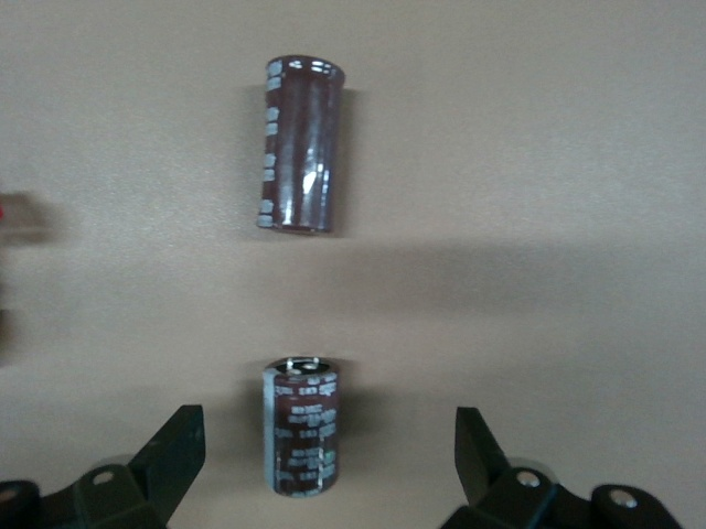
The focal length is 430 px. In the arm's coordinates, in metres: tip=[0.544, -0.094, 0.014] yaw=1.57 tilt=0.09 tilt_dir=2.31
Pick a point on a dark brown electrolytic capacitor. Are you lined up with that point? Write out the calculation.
Dark brown electrolytic capacitor: pixel (305, 85)
Spot straight below the gripper: (329, 430)
Offset right in the picture ≈ -0.006 m
Offset up in the picture ≈ 0.127 m
Picture right, in the arm's axes = (cos(yaw), sin(yaw)) = (cos(1.57), sin(1.57)) = (0.001, 1.000)
Picture up, in the arm's axes = (-sin(yaw), cos(yaw)) = (-1.000, 0.001)
Move = offset right * picture right + offset up * picture up = -0.006 * (0.001, 1.000) + 0.127 * (-1.000, 0.001) = (-0.127, -0.006) m
Target = tip + move = (0.544, -0.094) + (-0.127, -0.006) = (0.417, -0.100) m
Length of the move = sqrt((-0.127)^2 + (-0.006)^2) = 0.127 m
Lined up (within 0.02 m)? 0.127 >= 0.02, so no
